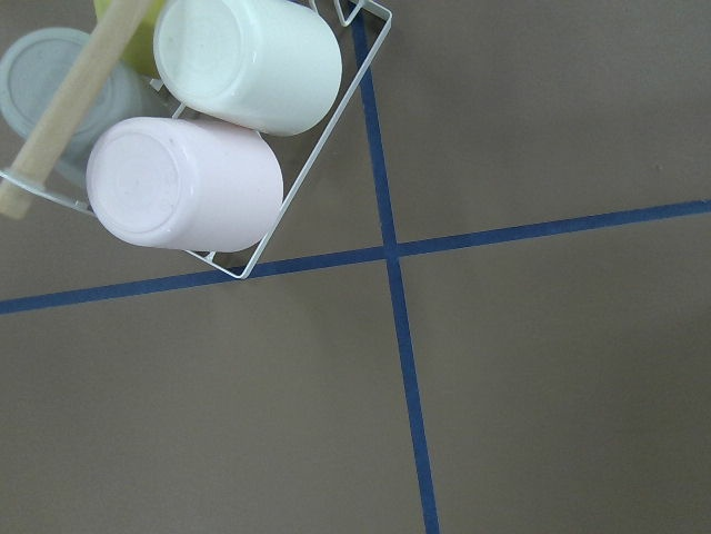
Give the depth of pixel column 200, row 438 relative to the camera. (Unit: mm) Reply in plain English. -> Depth: 378 mm.
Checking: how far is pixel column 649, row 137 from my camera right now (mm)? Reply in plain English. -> Estimated at 385 mm.
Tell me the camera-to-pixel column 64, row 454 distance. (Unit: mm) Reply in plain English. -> Its depth is about 380 mm.
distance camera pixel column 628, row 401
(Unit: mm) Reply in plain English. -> Its depth is about 373 mm.
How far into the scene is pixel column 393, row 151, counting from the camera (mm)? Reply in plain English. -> Roughly 388 mm from the viewpoint.
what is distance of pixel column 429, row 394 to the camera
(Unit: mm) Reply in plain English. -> 377 mm or so.
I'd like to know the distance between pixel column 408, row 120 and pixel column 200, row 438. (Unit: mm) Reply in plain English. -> Roughly 281 mm in a straight line.
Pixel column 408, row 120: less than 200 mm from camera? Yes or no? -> no
